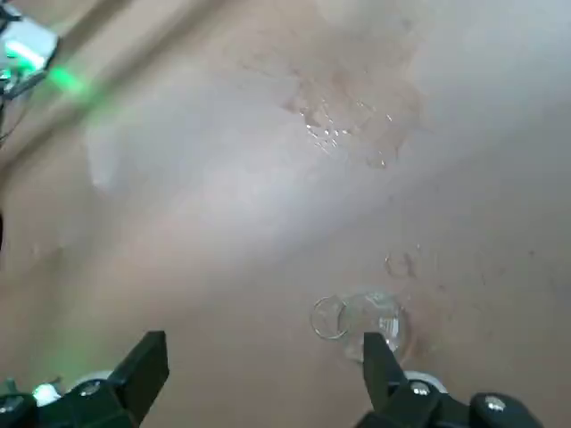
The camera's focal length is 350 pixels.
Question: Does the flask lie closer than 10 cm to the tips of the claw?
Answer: No.

